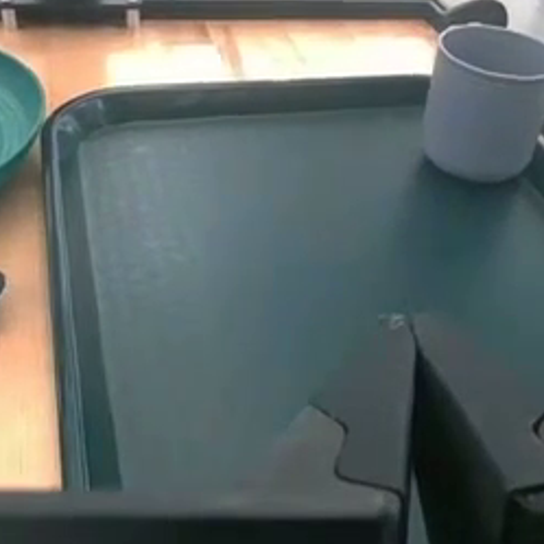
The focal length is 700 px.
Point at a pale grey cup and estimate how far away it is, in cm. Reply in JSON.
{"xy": [466, 119], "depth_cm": 48.9}
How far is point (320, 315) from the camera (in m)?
0.387
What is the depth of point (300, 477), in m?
0.062
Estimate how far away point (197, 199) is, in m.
0.456
